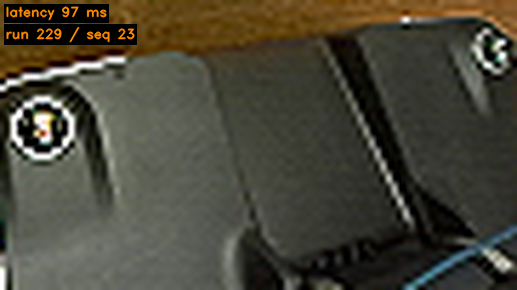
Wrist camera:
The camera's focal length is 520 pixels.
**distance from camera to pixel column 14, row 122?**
Around 428 millimeters

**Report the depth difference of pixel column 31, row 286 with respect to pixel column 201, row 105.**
Around -93 millimeters

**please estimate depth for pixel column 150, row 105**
Around 486 millimeters

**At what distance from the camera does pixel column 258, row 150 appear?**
Around 553 millimeters

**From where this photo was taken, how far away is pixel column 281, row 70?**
Around 609 millimeters

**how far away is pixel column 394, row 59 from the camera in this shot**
Around 615 millimeters

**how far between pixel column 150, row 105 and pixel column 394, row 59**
Around 295 millimeters

